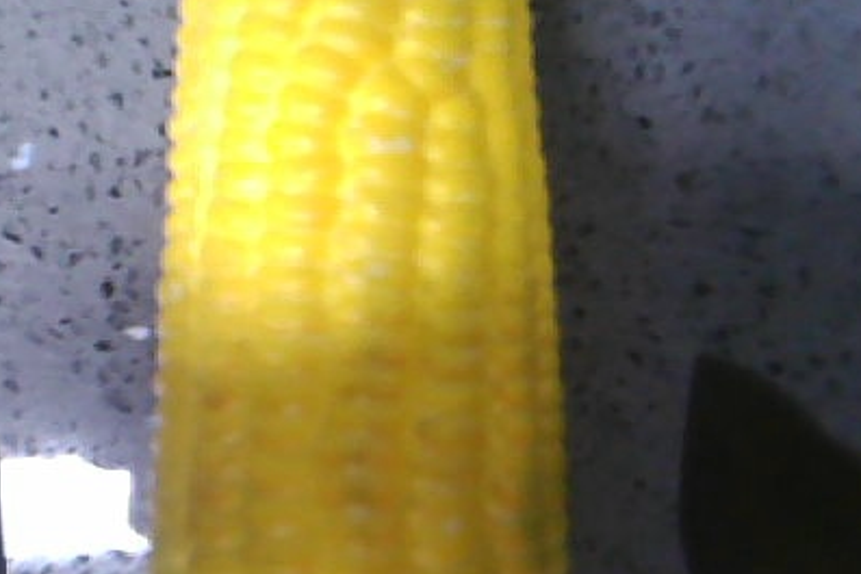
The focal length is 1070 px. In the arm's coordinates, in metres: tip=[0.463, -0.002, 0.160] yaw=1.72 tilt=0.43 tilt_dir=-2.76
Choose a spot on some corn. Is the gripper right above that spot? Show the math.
Corn: at (363, 529)
Going straight down, the gripper lands at: (356, 482)
Error right in the picture ≈ 0.002 m
Error up in the picture ≈ -0.003 m
Picture right, in the arm's axes = (cos(yaw), sin(yaw)) = (cos(1.72), sin(1.72)) = (-0.149, 0.989)
Picture up, in the arm's axes = (-sin(yaw), cos(yaw)) = (-0.989, -0.149)
Move = error right · picture right + error up · picture up = 0.002 · (-0.149, 0.989) + (-0.003) · (-0.989, -0.149) = (0.003, 0.002) m
Target = tip + move = (0.463, -0.002) + (0.003, 0.002) = (0.466, 0.000) m
Distance to move = √(0.003² + 0.002²) = 0.004 m
Lined up (within 0.02 m)? 0.004 < 0.02, so yes
